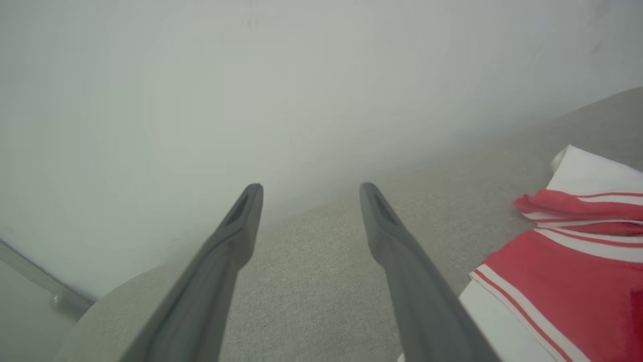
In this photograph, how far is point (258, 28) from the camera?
0.38m

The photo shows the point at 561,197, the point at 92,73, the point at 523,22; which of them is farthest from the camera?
the point at 523,22

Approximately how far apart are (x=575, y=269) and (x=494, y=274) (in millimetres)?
64

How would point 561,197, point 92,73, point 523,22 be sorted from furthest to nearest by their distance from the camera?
point 523,22
point 92,73
point 561,197

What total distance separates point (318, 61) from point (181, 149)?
0.30 meters

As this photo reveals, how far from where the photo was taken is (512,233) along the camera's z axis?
243 millimetres

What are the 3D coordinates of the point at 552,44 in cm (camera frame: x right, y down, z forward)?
(49.4, -27.2, 49.3)

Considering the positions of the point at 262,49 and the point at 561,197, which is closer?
the point at 561,197

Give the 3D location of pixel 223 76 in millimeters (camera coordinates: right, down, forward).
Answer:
(-163, -162, 408)

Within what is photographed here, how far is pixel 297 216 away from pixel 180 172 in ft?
0.89

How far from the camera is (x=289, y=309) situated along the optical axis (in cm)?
24.5

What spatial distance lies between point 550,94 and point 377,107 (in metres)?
0.44

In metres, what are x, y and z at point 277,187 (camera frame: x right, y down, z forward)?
(-0.096, 0.034, 0.539)

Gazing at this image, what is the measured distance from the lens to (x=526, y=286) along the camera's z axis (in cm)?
19.7

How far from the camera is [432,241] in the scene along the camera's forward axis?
0.863ft

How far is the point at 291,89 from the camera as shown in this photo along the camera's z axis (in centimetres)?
44.0

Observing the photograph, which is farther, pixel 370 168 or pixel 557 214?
pixel 370 168

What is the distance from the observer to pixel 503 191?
0.967ft

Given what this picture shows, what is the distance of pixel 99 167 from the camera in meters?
0.44

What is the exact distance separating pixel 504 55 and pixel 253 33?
1.612 ft

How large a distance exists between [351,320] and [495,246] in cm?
15.9

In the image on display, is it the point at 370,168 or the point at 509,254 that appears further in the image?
the point at 370,168

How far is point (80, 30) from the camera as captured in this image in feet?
1.10
